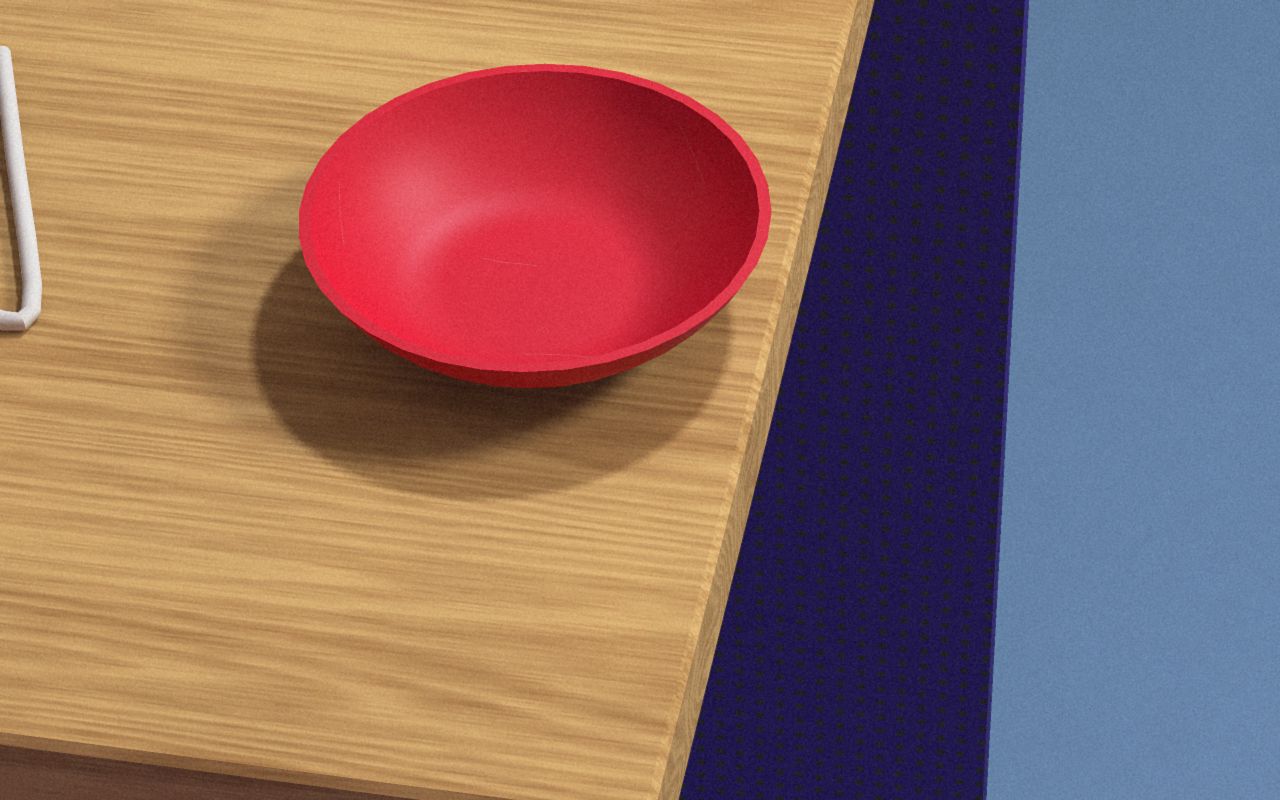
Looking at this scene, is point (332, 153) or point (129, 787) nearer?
point (129, 787)

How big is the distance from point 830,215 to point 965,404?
0.12m

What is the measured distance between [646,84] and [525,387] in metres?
0.10

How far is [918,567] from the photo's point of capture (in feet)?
6.02

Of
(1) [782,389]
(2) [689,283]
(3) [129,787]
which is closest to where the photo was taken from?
(3) [129,787]

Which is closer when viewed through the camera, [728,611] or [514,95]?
[514,95]

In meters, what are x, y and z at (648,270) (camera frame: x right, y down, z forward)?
(0.002, -0.033, 1.029)

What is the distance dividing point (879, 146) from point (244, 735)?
79.4 centimetres

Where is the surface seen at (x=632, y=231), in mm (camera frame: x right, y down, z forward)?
(-2, -43, 1040)

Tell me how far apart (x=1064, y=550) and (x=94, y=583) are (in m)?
1.22

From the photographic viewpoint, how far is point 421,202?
104.2 centimetres

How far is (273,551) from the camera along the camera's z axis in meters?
0.96

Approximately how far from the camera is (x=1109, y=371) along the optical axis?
222.3 centimetres

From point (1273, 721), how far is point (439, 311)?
109.3cm

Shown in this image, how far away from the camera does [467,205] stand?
1046 mm

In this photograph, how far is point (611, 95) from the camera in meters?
1.05

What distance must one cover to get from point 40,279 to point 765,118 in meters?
0.20

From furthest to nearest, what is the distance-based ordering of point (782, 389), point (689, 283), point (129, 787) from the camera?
point (782, 389)
point (689, 283)
point (129, 787)

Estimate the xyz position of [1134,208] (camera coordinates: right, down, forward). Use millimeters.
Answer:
(282, -109, 2322)

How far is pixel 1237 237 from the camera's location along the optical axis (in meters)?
2.30

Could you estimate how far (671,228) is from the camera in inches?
40.76

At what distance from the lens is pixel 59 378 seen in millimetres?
1010
